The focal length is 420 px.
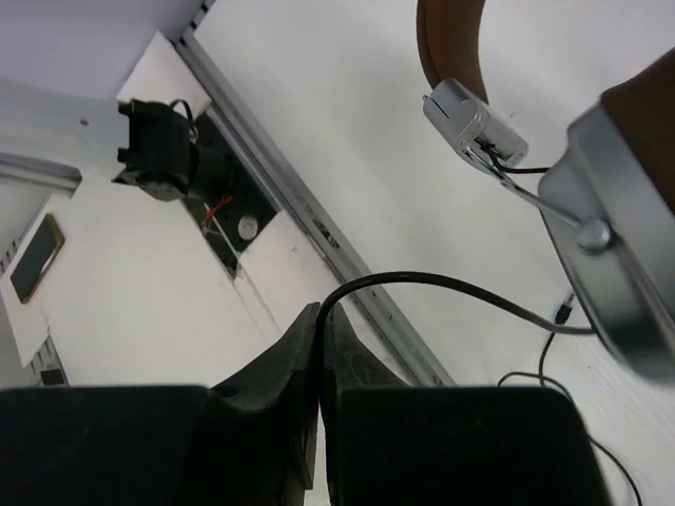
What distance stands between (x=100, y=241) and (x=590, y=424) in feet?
2.27

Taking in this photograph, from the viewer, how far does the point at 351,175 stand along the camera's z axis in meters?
0.44

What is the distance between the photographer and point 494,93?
368 millimetres

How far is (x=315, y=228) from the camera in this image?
1.493 ft

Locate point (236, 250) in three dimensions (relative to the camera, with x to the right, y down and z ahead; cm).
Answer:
(-12.5, -0.7, 50.7)

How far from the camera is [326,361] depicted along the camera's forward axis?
0.09 m

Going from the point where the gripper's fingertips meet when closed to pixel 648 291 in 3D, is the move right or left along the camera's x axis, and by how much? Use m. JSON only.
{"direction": "right", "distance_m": 0.063}

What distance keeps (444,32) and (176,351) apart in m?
0.52

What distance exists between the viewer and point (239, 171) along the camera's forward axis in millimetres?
512

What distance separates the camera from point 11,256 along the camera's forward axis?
820 mm

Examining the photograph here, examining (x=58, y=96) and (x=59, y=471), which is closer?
(x=59, y=471)

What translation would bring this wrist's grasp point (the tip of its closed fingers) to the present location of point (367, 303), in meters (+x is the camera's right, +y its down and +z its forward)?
(0.033, 0.028, 0.265)

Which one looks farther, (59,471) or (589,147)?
(589,147)

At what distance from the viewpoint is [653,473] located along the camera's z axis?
29.1 cm

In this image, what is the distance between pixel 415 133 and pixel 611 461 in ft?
1.03

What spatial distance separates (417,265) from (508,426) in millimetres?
367

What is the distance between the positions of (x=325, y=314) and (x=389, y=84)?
356mm

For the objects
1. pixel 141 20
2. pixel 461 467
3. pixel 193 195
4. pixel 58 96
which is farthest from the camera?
pixel 141 20

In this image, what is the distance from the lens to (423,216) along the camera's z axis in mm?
393

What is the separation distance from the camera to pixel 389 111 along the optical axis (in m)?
0.42

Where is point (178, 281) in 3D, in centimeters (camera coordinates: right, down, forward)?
(-21.9, 3.6, 56.6)

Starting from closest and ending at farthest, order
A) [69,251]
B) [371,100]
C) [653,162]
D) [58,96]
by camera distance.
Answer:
[653,162] → [58,96] → [371,100] → [69,251]

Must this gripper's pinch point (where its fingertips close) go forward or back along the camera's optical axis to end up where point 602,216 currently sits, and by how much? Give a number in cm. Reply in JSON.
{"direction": "back", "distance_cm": 6.6}

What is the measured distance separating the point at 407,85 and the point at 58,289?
67.9cm

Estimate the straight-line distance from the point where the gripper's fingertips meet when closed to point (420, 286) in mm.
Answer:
254

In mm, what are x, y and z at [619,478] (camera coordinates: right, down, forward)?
(204, 162, 300)
